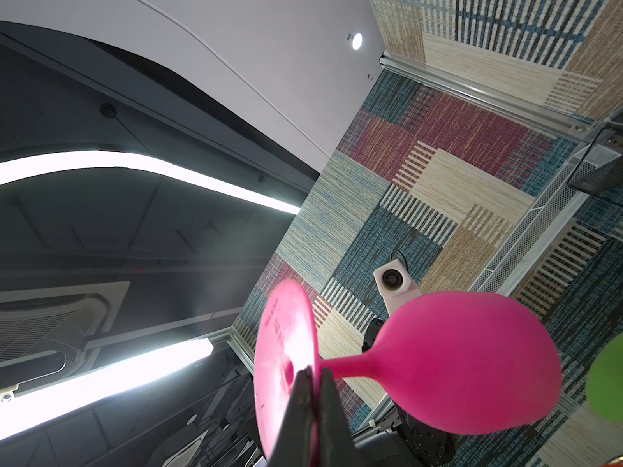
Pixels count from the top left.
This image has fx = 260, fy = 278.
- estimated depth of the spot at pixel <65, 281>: 1.69 m
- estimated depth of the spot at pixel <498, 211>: 0.66 m
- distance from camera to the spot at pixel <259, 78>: 1.81 m
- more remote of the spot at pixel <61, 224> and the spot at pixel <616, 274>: the spot at pixel <61, 224>
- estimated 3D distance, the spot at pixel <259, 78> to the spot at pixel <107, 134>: 1.25 m
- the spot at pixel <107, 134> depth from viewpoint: 2.01 m
